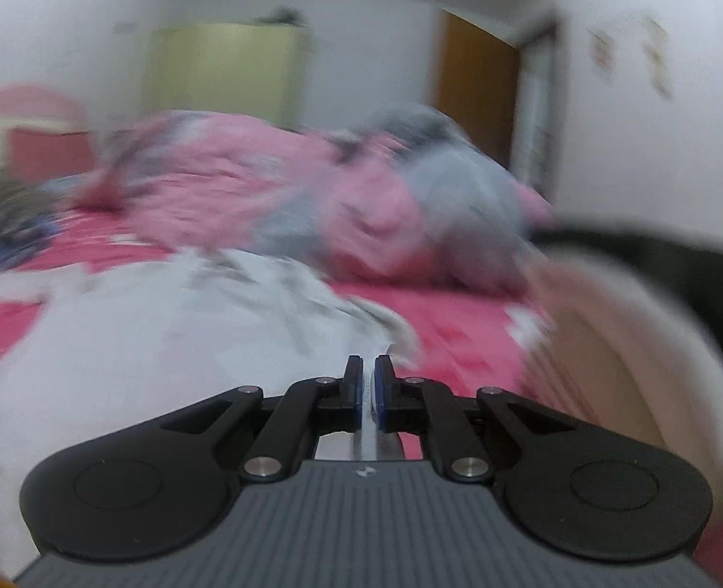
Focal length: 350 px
- Do you think the shirt @ [147, 349] or the surface at [263, 165] is closer to the camera?
- the shirt @ [147, 349]
- Check if the surface at [177, 113] is closer to camera than the surface at [372, 566].
- no
- quick check: the surface at [325, 161] or the surface at [392, 287] closer to cam?
- the surface at [392, 287]
- I'd like the distance from the camera to the surface at [231, 143].
- around 90 cm
- Depth of the surface at [458, 182] from the viewer?
- around 62 cm
- How far apart, point to point, are the surface at [392, 287] and the surface at [263, 165]?
- around 53 cm
- If you measured straight from the shirt @ [147, 349] to the surface at [177, 113] with a ruler, what would you get?
- around 95 cm
